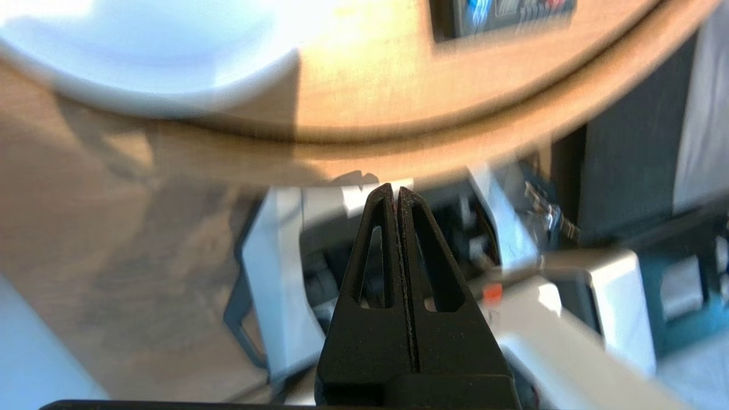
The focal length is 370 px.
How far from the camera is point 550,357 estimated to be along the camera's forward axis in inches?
11.02

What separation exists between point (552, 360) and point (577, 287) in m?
0.114

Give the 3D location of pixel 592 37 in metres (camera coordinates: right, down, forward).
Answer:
(0.107, -0.081, 0.174)

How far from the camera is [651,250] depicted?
358mm

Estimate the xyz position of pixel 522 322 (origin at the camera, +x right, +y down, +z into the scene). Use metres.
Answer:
(0.137, 0.098, 0.323)

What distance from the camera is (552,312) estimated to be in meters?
0.325

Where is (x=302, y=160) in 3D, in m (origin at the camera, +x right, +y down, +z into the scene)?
(-0.028, -0.022, 0.165)

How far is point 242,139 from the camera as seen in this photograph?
16.2cm

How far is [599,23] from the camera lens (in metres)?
0.171

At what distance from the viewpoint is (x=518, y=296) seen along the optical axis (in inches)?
14.04

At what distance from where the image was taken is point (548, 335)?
0.987 feet

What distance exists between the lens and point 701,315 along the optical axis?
397 mm

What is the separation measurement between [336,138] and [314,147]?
0.011 m

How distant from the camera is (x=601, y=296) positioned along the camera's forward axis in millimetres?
357
